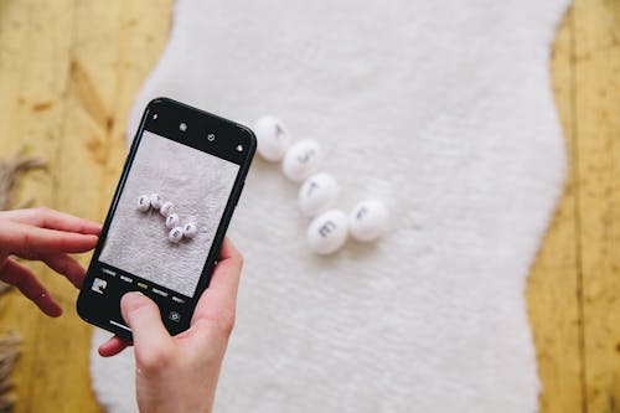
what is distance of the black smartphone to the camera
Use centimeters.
about 55.2 cm
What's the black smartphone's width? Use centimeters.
about 6.9 cm
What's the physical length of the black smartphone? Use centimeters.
about 14.2 cm
